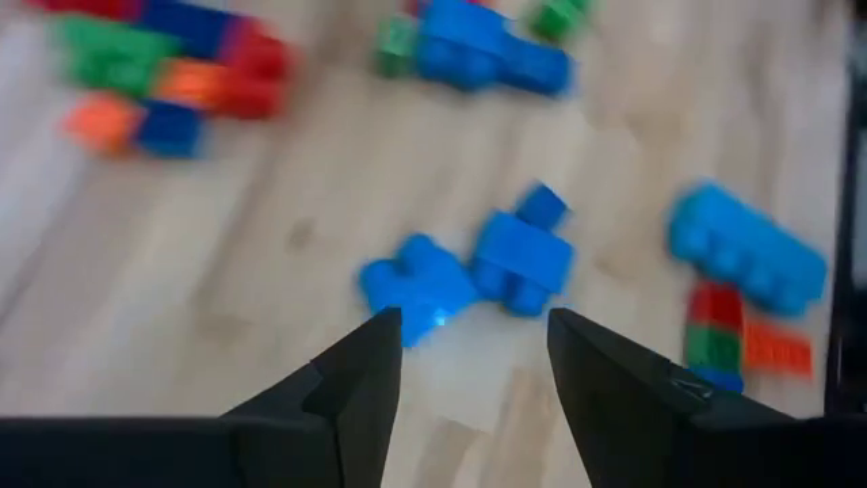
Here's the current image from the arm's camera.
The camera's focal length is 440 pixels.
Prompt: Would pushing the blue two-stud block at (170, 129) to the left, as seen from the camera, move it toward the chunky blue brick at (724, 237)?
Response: no

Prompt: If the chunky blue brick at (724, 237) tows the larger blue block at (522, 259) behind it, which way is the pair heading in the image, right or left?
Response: right

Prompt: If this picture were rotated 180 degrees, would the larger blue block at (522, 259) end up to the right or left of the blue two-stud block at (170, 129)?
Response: left

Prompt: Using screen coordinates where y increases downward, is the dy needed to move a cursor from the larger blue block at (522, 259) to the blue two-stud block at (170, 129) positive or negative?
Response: negative

